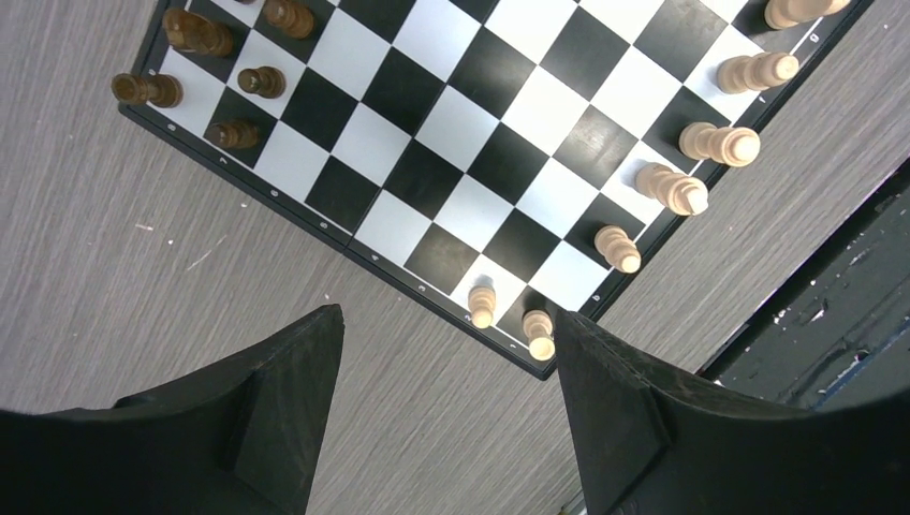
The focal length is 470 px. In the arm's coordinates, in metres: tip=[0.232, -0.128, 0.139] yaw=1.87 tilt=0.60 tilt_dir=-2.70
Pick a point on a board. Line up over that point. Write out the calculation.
Board: at (466, 123)
Going straight down, the gripper lands at: (466, 238)
Gap right in the image ≈ -0.001 m
Gap up in the image ≈ 0.060 m
Image right, in the arm's axes = (cos(yaw), sin(yaw)) = (cos(1.87), sin(1.87)) = (-0.295, 0.956)
Image up, in the arm's axes = (-sin(yaw), cos(yaw)) = (-0.956, -0.295)
Move = gap right * image right + gap up * image up = -0.001 * (-0.295, 0.956) + 0.060 * (-0.956, -0.295) = (-0.057, -0.019) m
New position = tip + move = (0.232, -0.128) + (-0.057, -0.019) = (0.175, -0.147) m
Distance to move = sqrt((-0.057)^2 + (-0.019)^2) = 0.060 m
Already lined up (within 0.02 m)? 0.060 >= 0.02, so no
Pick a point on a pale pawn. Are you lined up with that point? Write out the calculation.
Pale pawn: at (760, 72)
Going straight down, the gripper lands at: (466, 238)
Gap right in the image ≈ 0.122 m
Gap up in the image ≈ 0.082 m
Image right, in the arm's axes = (cos(yaw), sin(yaw)) = (cos(1.87), sin(1.87)) = (-0.295, 0.956)
Image up, in the arm's axes = (-sin(yaw), cos(yaw)) = (-0.956, -0.295)
Move = gap right * image right + gap up * image up = 0.122 * (-0.295, 0.956) + 0.082 * (-0.956, -0.295) = (-0.114, 0.092) m
New position = tip + move = (0.232, -0.128) + (-0.114, 0.092) = (0.118, -0.036) m
Distance to move = sqrt((-0.114)^2 + 0.092^2) = 0.146 m
Lined up (within 0.02 m)? 0.146 >= 0.02, so no
